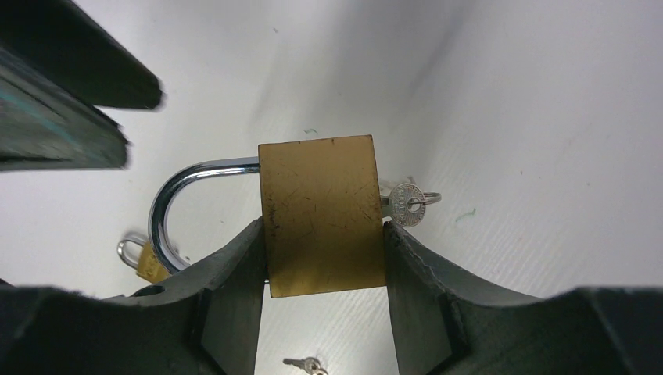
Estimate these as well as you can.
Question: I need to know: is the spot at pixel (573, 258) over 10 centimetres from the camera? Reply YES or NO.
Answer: YES.

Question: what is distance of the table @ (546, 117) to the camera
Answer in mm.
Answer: 233 millimetres.

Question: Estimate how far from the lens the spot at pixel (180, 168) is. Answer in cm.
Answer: 29.8 centimetres.

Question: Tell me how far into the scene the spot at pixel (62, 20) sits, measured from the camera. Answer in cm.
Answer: 12.0 centimetres.

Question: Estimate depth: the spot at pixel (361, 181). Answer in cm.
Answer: 14.3 centimetres.

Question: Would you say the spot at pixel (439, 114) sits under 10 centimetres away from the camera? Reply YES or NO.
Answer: NO.

